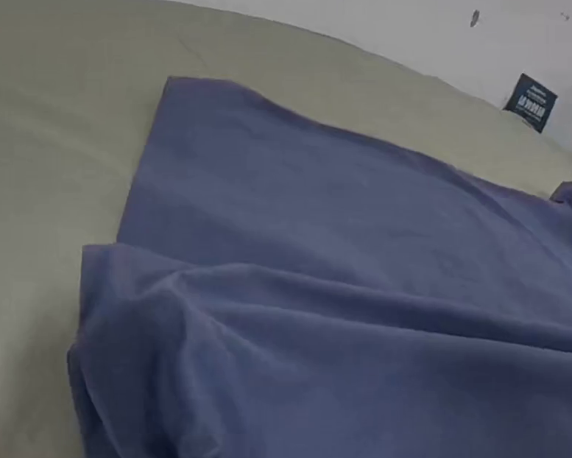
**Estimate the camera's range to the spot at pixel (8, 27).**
~0.388 m.

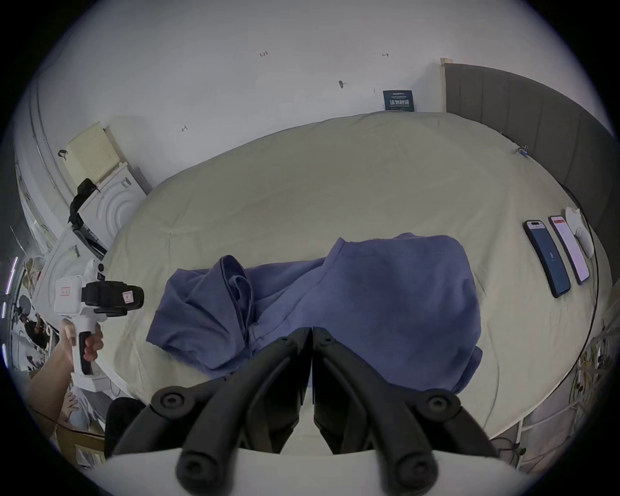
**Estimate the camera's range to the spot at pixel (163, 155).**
~0.931 m.

